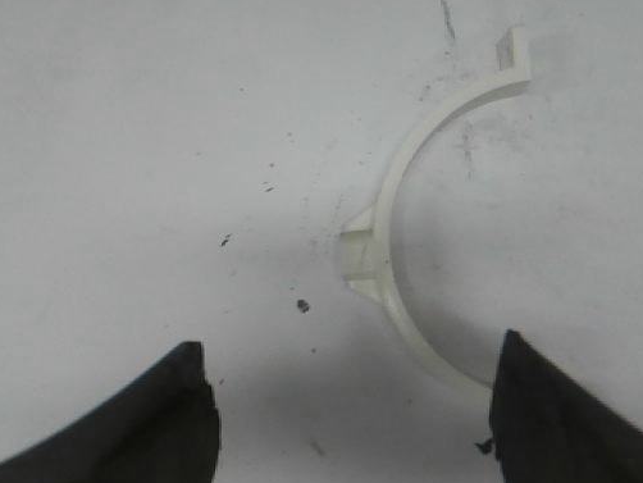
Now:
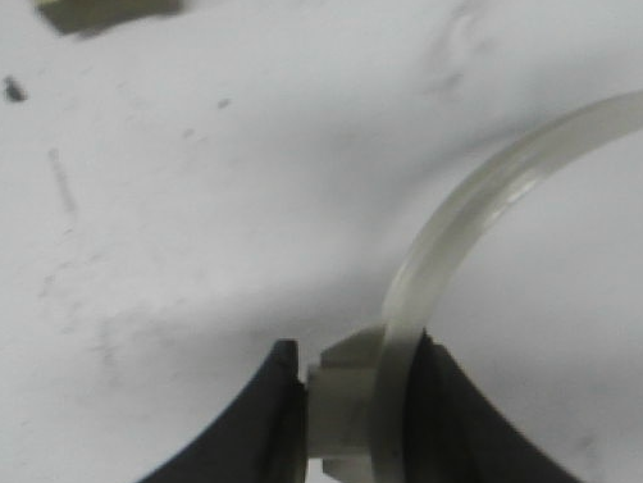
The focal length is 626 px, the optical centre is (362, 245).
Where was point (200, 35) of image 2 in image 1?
out of view
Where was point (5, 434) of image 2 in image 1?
[376, 208]
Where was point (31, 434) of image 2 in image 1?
[397, 210]
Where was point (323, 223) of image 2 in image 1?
out of view
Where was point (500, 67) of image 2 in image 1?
out of view
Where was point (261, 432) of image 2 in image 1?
on the gripper
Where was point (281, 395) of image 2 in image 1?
on the gripper
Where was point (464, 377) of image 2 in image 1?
on the gripper
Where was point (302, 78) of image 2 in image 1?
out of view
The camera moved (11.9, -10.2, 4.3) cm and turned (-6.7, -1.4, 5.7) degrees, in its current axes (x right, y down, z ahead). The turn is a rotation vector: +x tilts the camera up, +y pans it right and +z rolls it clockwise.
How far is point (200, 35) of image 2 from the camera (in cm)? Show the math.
Match in image 1: out of view, so can't triangulate
Estimated depth ≈ 18.7 cm
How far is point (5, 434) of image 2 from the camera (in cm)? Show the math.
Match in image 1: (376, 208)
Lens distortion: small
Corrected for the turn = (376, 208) rotated by (6.7, 1.4, -5.7) degrees = (384, 132)
Parallax in x = 384 - 5 = 379 px
Pixels from centre = 384 - 362 = 22 px
Depth = (focal length * move right - pixels from centre * move ahead) / parallax = (626 * 11.9 - 22 * 4.3) / 379 = (7449.4 - 94.6) / 379 = 7354.8 / 379 = 19.4 cm
